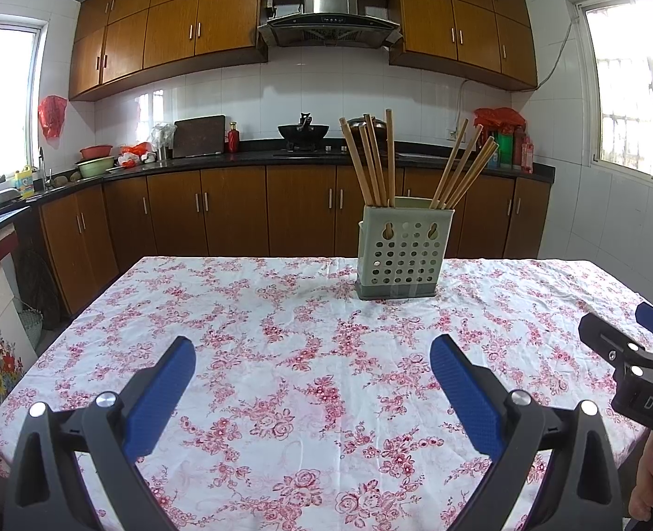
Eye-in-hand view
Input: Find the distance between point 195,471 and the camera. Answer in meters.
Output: 0.162
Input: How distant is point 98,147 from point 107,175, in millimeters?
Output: 409
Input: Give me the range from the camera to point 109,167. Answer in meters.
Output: 1.620
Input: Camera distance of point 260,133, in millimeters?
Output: 1807
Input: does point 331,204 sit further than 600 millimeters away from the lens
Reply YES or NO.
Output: YES.
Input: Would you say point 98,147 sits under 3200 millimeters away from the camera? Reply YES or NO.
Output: YES.
